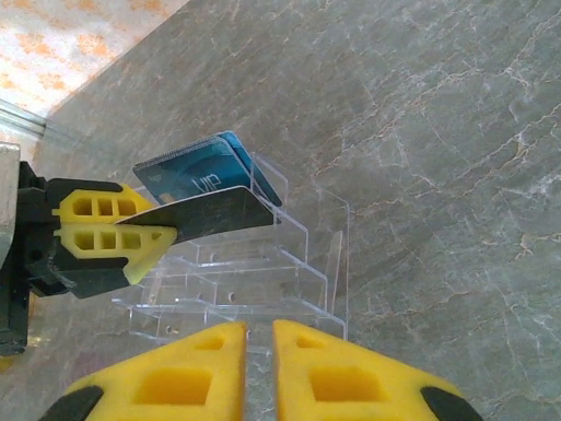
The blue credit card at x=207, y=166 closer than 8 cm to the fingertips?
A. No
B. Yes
A
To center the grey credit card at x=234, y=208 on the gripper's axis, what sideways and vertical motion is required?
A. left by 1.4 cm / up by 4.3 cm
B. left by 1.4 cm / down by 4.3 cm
B
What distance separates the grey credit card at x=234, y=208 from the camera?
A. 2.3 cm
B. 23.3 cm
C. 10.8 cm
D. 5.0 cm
B
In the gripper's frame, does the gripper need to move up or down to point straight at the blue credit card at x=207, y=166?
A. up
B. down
B
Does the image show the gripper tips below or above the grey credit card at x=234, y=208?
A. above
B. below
B
